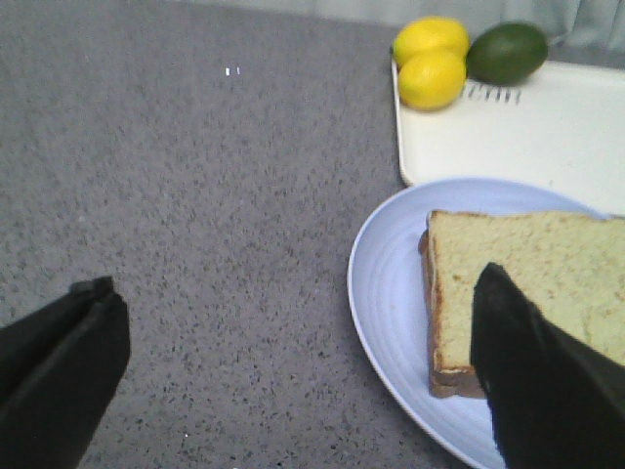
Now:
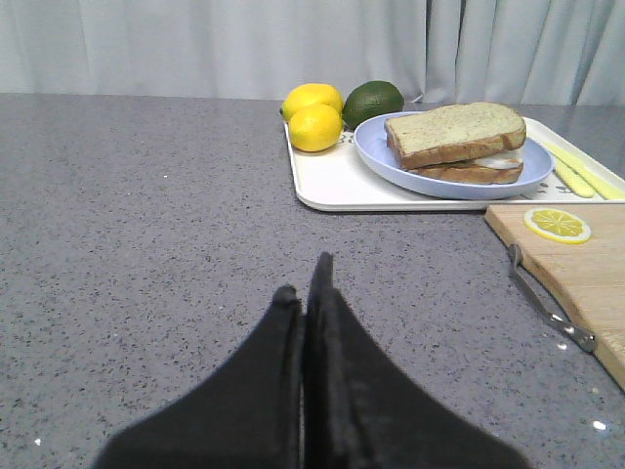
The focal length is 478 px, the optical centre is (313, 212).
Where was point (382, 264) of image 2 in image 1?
hidden
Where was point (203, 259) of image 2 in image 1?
[285, 251]
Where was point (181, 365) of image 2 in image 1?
[250, 406]
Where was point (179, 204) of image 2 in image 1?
[262, 167]
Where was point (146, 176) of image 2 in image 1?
[229, 122]
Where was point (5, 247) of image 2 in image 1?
[71, 204]
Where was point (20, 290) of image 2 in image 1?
[84, 267]
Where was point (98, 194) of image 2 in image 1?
[174, 142]
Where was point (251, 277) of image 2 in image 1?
[339, 288]
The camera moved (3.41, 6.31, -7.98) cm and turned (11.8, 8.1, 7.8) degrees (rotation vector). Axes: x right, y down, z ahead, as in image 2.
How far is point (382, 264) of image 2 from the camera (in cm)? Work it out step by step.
Match in image 1: hidden, so can't triangulate
Estimated depth ≈ 40.8 cm
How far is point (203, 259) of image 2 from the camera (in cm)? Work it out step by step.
Match in image 1: (285, 251)
Lens distortion: small
Without the rotation = (285, 251) rotated by (-11.8, -8.1, -7.8) degrees = (227, 363)
Disparity in y = 363 − 259 = 104 px
Pixels from centre = 363 − 212 = 151 px
Depth = (focal length × move down − pixels from centre × move ahead) ÷ disparity = (478 × 6.31 − 151 × (-7.98)) ÷ 104 = (3016.18 − (-1204.98)) ÷ 104 = 4221.16 ÷ 104 = 40.6 cm
